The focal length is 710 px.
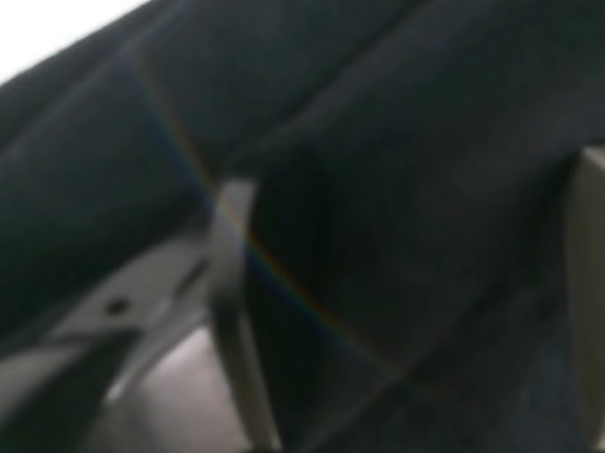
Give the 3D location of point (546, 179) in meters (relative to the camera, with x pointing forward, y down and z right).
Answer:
(0.108, -0.008, 0.039)

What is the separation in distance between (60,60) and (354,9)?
46 mm

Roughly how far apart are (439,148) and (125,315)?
52mm

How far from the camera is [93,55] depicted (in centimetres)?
11.8

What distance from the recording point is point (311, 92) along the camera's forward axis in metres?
0.115

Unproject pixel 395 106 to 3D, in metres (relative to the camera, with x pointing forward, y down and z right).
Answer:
(0.110, -0.019, 0.015)

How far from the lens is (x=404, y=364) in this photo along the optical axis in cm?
11.9

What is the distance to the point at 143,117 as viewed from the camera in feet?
0.379

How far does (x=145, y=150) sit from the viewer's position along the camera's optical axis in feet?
0.383

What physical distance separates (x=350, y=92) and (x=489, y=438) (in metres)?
0.064

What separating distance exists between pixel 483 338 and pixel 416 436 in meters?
0.021

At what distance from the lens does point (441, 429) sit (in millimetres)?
121

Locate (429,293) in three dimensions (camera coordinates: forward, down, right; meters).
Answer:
(0.115, 0.011, 0.021)

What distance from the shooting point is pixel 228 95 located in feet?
0.377

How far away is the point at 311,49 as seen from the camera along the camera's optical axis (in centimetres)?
11.3

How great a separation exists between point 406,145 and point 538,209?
2.4 centimetres

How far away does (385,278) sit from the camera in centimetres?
11.5

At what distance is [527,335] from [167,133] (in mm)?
67
